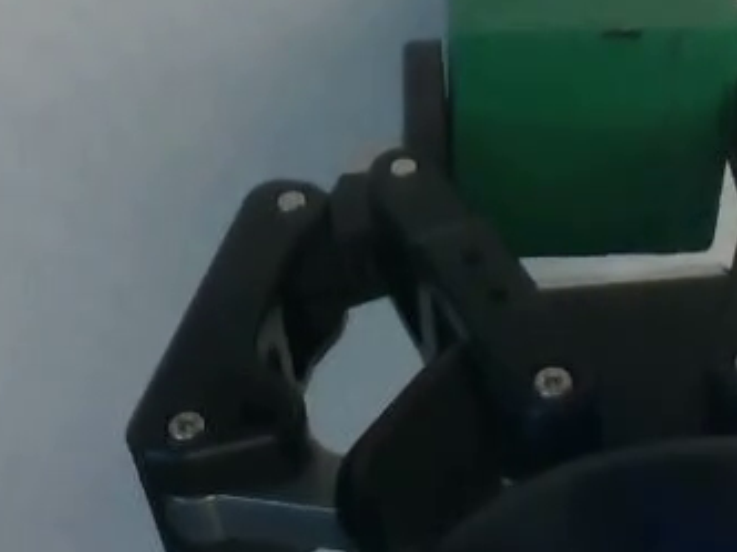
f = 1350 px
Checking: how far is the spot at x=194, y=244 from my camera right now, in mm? 395 millimeters
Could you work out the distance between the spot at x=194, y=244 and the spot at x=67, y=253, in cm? 3.9 centimeters
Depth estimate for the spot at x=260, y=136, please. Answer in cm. 36.8 centimeters
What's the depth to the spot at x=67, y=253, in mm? 403 millimeters
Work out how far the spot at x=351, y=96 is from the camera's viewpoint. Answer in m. 0.356 meters
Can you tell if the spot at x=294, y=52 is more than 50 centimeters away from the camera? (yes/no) no
